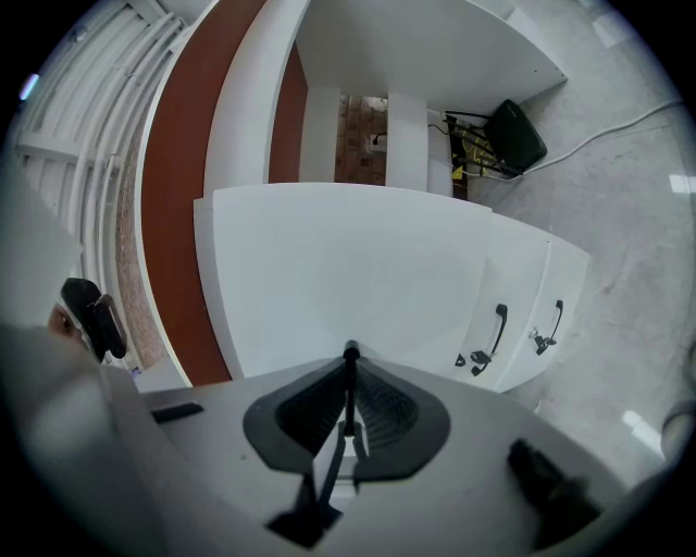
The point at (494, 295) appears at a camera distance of 0.157 m.
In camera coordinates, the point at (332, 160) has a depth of 0.517 m.
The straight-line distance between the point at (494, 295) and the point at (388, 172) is 0.519 m.
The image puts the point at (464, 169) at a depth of 0.600 m.
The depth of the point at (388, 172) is 0.506 m.
